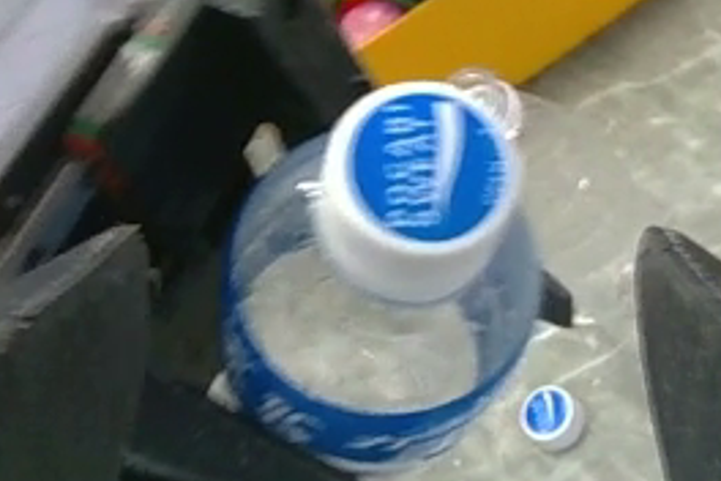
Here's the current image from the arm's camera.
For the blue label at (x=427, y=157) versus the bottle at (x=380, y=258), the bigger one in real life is the bottle.
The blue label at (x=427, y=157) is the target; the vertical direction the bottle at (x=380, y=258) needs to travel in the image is up.
